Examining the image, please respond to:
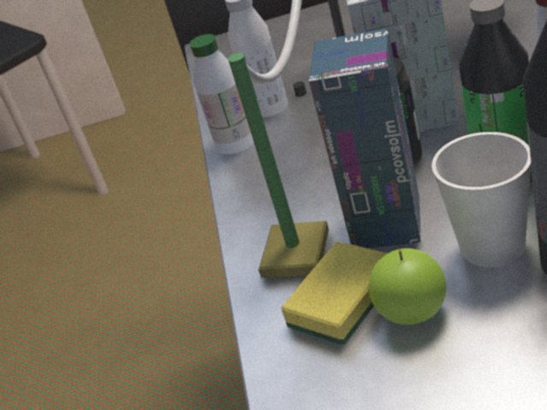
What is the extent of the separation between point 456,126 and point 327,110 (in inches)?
10.64

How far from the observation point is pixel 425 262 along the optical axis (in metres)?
0.73

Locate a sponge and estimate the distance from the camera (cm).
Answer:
(333,294), 77.3 cm

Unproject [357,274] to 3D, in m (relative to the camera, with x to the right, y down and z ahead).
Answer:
(0.075, 0.062, 0.786)

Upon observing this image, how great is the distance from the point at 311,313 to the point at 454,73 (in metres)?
0.44

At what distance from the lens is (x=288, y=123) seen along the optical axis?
107.5 cm

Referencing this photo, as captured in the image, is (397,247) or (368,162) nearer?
(368,162)

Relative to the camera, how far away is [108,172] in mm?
2430

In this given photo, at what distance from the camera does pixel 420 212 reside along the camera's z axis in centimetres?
87.3

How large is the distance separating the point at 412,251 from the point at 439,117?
28.1 cm

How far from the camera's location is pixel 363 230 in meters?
0.83

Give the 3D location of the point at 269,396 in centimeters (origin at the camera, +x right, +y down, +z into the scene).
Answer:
(-0.3, 15.9, 73.0)

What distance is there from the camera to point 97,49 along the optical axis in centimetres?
255.2

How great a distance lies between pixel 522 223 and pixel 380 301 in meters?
0.15

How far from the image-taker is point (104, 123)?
8.770 ft

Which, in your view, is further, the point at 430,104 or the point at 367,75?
the point at 430,104

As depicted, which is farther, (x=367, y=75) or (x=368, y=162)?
(x=368, y=162)

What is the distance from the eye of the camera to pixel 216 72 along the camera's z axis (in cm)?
99.3
